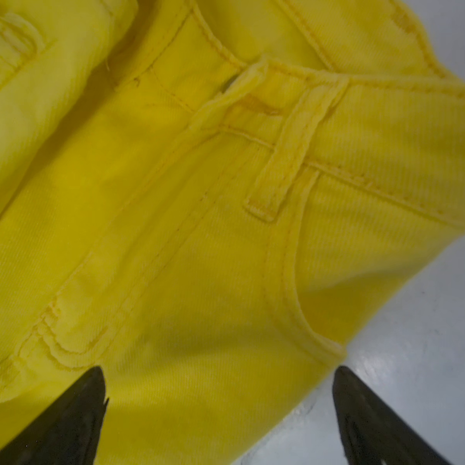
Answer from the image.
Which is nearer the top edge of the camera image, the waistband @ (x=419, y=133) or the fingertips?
The waistband @ (x=419, y=133).
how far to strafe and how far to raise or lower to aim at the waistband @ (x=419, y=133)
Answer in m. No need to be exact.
Right 0.07 meters, up 0.08 meters.
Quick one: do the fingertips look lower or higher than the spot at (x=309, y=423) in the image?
Higher.
